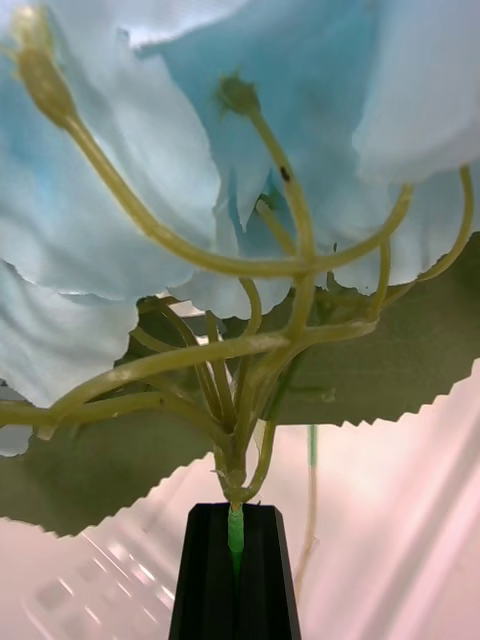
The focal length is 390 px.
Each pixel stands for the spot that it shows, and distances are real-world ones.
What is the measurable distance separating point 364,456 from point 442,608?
107 mm

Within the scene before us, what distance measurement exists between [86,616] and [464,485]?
267mm

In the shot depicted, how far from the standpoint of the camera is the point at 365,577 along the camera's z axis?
26.5 centimetres

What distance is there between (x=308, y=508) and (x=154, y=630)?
13.1cm

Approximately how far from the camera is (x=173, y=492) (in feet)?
1.00

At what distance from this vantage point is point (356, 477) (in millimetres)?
285

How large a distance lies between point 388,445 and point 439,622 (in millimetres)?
116

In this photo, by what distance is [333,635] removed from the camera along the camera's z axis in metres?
0.26

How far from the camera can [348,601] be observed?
26.3 centimetres

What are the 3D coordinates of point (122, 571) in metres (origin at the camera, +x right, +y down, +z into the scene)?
(-0.084, 0.184, 0.284)

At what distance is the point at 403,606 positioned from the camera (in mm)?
263

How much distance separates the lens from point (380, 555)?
26.8 centimetres

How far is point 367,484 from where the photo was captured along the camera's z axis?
28.3cm

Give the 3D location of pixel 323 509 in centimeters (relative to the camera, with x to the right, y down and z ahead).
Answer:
(6.2, 13.7, 28.3)

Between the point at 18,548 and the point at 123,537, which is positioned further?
the point at 123,537

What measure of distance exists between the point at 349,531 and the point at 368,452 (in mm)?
56

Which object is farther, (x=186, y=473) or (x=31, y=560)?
(x=186, y=473)

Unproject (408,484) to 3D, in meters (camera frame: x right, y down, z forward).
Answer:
(0.122, 0.118, 0.278)

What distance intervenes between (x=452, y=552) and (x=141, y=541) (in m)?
0.22

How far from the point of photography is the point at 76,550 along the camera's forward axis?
0.927ft
